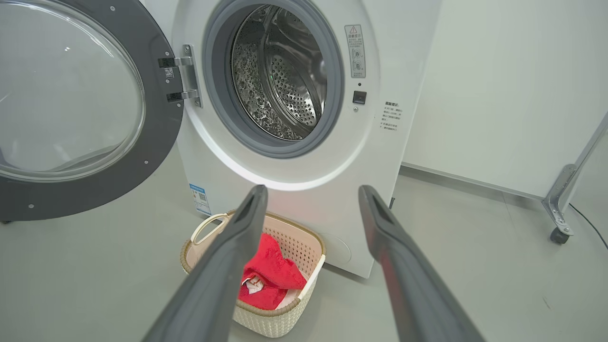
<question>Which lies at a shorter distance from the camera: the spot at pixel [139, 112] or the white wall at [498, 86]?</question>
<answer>the spot at pixel [139, 112]</answer>
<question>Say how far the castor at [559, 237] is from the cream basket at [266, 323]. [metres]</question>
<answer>approx. 0.972 m</answer>
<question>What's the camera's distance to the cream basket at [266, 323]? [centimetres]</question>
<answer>approx. 42.2 cm</answer>
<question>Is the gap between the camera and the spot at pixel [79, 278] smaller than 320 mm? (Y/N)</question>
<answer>N</answer>
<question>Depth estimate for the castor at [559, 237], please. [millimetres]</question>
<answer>approx. 721 mm</answer>
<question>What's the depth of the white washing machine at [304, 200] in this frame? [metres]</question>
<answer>approx. 0.520 m</answer>
